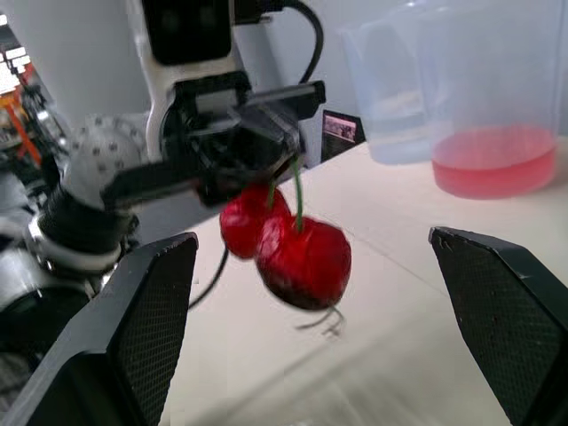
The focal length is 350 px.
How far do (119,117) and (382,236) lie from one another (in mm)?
374

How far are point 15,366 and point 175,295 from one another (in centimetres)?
26.9

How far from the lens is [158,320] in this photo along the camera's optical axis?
0.235ft

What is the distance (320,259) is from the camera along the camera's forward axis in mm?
95

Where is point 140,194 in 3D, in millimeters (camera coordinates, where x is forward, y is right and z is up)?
(145, -60, 8)

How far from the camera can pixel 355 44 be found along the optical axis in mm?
584

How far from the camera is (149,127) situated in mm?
171

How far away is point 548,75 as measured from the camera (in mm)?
423

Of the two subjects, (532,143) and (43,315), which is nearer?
(43,315)

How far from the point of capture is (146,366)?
0.066 metres

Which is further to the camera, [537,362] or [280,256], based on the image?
[280,256]

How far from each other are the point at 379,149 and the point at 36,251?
597 mm

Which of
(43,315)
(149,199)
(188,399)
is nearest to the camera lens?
(149,199)

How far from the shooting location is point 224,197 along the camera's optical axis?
15.9cm

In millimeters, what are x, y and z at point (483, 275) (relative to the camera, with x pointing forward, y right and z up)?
(77, 45, -14)

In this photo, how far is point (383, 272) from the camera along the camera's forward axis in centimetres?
42.5

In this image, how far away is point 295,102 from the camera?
0.184 m

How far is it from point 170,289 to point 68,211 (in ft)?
0.687

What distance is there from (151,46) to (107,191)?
7.0 centimetres

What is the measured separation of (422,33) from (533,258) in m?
0.479

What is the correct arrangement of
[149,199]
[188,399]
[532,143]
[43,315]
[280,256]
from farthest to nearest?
[532,143], [188,399], [43,315], [149,199], [280,256]

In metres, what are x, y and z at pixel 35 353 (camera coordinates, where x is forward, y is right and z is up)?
(0.260, -0.187, -0.106)
